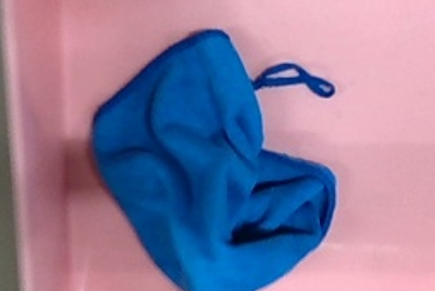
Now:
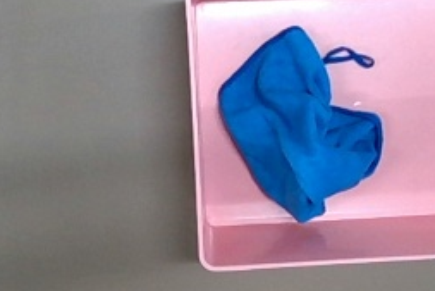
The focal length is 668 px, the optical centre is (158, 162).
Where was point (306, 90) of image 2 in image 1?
[223, 135]
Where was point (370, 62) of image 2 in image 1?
[329, 90]
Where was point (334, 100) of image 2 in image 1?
[267, 144]
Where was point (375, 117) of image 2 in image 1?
[327, 174]
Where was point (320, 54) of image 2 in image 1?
[252, 75]
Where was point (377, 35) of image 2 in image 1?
[345, 49]
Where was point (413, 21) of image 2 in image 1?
[403, 31]
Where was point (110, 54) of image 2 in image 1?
out of view
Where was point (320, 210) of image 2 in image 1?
out of view
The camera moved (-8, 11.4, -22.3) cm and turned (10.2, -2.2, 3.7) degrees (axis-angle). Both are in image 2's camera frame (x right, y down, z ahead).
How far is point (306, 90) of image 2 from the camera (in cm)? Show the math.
Same point in image 1: (223, 135)
Lens distortion: small
Without the rotation = (223, 135) rotated by (-10.2, 2.2, -3.7) degrees = (252, 250)
Disparity in y = 250 - 90 = 160 px
Pixels from centre = 250 - 162 = 88 px
Depth = (focal length · move down - pixels from centre · move ahead) / disparity = (668 · 11.4 - 88 · (-22.3)) / 160 = (7615.2 - (-1962.4)) / 160 = 9577.6 / 160 = 59.9 cm
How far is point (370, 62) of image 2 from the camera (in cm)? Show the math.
Same point in image 1: (329, 90)
Lens distortion: small
Without the rotation = (329, 90) rotated by (-10.2, 2.2, -3.7) degrees = (355, 197)
Disparity in y = 197 - 62 = 135 px
Pixels from centre = 197 - 162 = 35 px
Depth = (focal length · move down - pixels from centre · move ahead) / disparity = (668 · 11.4 - 35 · (-22.3)) / 135 = (7615.2 - (-780.5)) / 135 = 8395.7 / 135 = 62.2 cm
